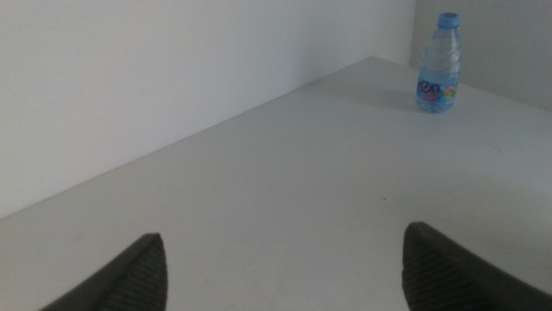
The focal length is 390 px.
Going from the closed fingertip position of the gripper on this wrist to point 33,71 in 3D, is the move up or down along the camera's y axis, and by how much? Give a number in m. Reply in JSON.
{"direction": "up", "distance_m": 0.143}

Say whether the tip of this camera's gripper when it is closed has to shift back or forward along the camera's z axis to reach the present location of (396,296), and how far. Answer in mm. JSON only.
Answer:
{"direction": "forward", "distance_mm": 299}

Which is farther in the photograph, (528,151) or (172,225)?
(528,151)

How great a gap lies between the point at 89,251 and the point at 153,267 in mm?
479

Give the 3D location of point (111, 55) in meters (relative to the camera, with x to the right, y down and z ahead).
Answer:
(-0.242, -0.146, 0.577)

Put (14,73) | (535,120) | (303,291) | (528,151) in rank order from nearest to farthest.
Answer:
1. (303,291)
2. (14,73)
3. (528,151)
4. (535,120)

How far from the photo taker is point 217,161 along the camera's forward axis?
65.6cm

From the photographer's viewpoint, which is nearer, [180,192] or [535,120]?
[180,192]

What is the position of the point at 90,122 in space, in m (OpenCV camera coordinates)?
(-0.284, -0.050, 0.601)

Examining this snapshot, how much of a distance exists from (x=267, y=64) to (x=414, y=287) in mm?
684

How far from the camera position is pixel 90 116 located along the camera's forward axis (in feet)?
1.959

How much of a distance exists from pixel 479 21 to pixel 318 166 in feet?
1.756

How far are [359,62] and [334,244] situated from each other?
0.556m

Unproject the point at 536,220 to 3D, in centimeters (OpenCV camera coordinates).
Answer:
(31.9, 8.1, 48.2)

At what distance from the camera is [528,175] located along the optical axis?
0.547 metres

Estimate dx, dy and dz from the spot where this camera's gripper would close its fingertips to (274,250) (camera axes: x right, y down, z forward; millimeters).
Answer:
(-6, 88, 369)

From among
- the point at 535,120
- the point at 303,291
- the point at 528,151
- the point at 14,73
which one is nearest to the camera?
the point at 303,291

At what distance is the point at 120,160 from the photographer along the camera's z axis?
0.659 m

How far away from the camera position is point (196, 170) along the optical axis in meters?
0.645

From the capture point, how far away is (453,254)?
0.310 ft

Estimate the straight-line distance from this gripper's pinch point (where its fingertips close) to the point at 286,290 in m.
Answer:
0.342

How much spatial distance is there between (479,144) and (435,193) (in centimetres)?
14.2

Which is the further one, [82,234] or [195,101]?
[195,101]

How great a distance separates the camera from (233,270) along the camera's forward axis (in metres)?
0.469

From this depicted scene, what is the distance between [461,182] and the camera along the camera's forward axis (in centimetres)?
55.1

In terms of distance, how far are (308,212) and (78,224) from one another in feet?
1.088

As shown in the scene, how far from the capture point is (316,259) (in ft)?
1.539
